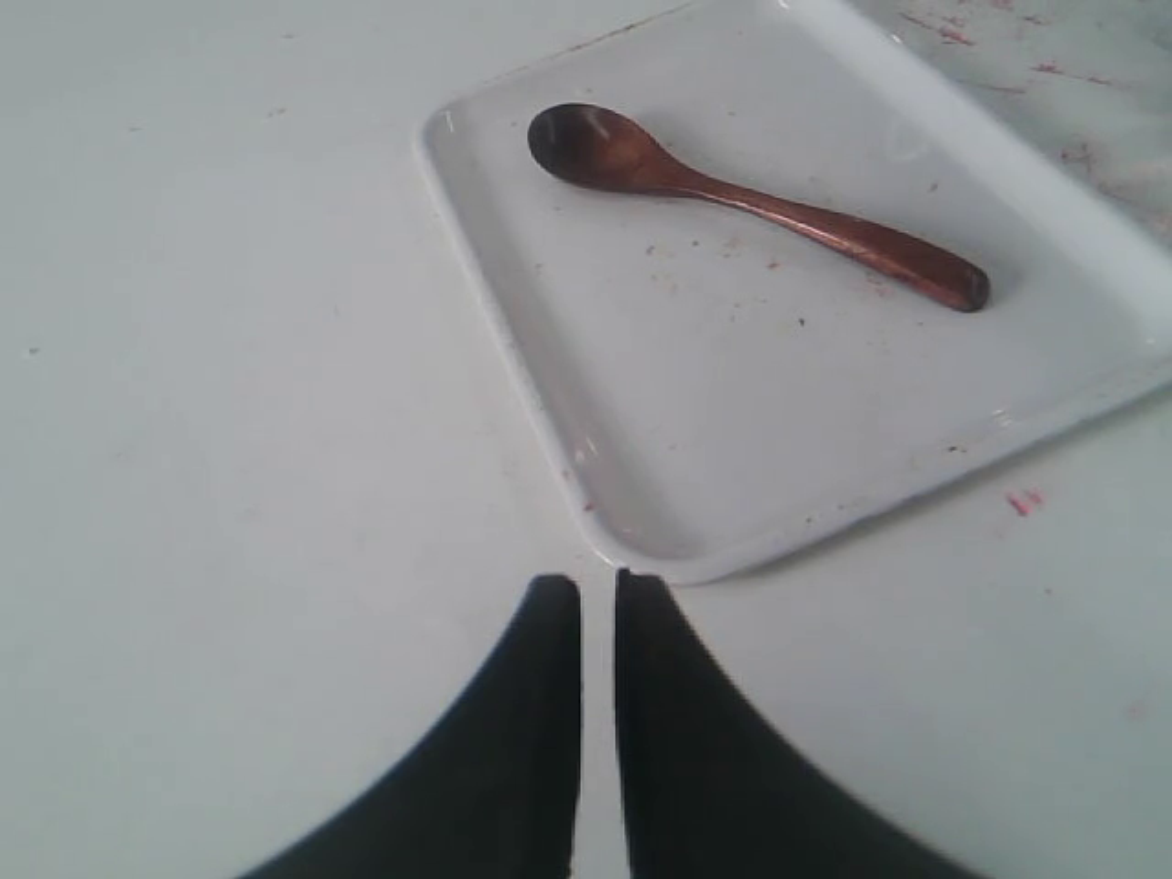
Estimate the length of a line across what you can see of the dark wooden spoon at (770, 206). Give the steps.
Actual size: about 22.6 cm
Edges: (529, 127), (987, 277)
Size in the image = sqrt((987 - 529)^2 + (277 - 127)^2) = 482 px
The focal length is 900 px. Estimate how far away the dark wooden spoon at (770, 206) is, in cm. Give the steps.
Depth = focal length * actual size / size in the image = 900 * 22.6 / 482 = 42.2 cm
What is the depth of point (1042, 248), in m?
0.39
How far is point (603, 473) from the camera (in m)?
0.34
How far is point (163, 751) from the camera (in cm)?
29.8
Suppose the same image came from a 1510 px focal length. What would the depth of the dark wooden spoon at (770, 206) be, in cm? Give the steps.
Depth = focal length * actual size / size in the image = 1510 * 22.6 / 482 = 70.8 cm
